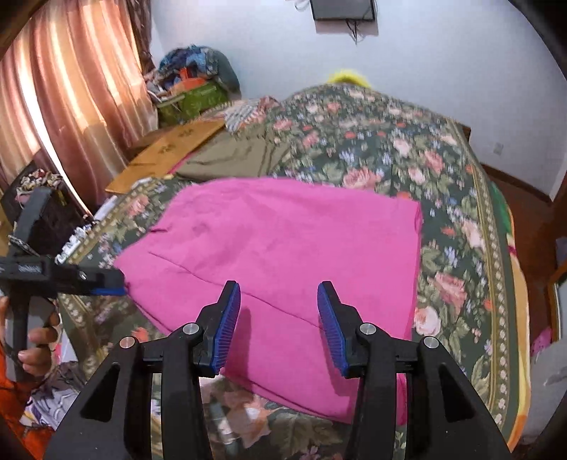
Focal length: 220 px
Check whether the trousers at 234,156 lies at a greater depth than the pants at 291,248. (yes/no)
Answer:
Yes
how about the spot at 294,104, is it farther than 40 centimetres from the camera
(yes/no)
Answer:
Yes
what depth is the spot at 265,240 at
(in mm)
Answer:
193 millimetres
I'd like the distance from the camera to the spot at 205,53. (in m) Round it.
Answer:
1.14 metres
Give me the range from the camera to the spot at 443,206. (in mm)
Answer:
271 millimetres
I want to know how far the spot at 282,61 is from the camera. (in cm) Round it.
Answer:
122 centimetres
